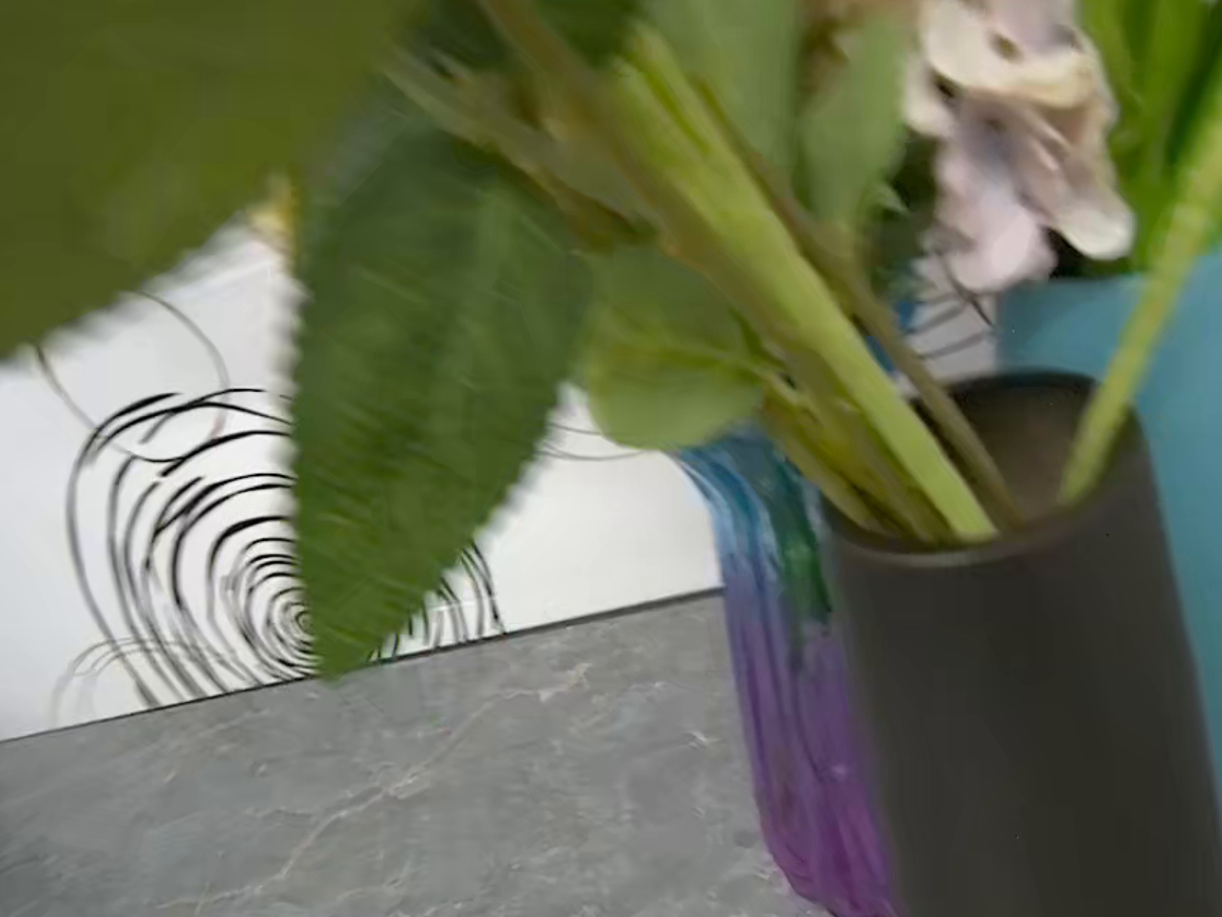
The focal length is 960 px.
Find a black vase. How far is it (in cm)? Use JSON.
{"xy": [1023, 669], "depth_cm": 19.9}
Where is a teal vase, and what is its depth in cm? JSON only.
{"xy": [1214, 401], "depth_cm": 25.2}
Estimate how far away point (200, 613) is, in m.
0.702
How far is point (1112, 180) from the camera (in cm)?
21.2
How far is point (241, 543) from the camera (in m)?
0.669
